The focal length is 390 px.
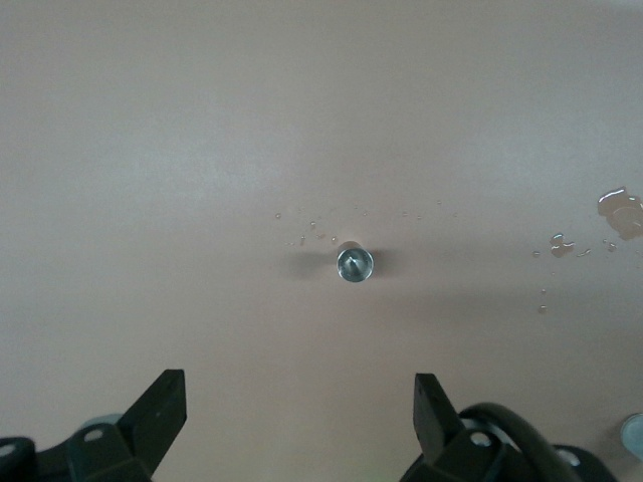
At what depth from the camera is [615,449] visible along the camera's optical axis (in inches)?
25.94

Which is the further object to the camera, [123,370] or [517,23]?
[123,370]

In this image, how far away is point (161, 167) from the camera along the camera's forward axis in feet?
2.030

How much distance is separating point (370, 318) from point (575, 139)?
430 mm

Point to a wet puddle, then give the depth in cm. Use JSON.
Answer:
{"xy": [620, 210], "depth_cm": 61.5}

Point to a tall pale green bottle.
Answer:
[635, 432]

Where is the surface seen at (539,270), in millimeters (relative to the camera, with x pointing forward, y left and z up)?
(628, -348, -41)

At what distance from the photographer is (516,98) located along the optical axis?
0.598 metres

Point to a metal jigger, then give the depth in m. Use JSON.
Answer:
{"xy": [354, 265], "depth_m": 0.592}

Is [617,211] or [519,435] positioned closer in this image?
[519,435]

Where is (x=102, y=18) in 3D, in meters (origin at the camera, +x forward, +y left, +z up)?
(0.595, 0.341, 0.349)

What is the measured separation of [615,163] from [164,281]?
2.451 feet

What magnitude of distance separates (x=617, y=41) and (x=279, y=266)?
622 mm

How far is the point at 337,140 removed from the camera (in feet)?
2.000

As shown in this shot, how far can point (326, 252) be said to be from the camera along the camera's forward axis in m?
0.629

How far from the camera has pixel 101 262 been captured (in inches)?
25.12

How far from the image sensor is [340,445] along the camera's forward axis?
2.185 feet

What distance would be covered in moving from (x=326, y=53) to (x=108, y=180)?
40.0cm

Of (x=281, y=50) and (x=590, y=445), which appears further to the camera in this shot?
(x=590, y=445)

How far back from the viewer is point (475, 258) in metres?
0.627
